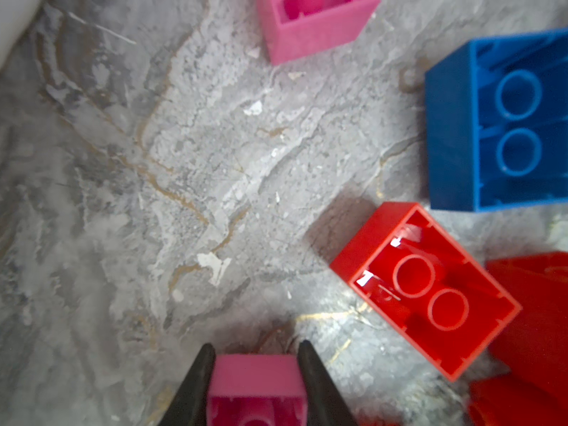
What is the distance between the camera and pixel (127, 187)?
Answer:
8.8 cm
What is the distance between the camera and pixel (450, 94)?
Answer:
8.6 cm
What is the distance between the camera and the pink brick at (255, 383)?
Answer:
7.5 cm
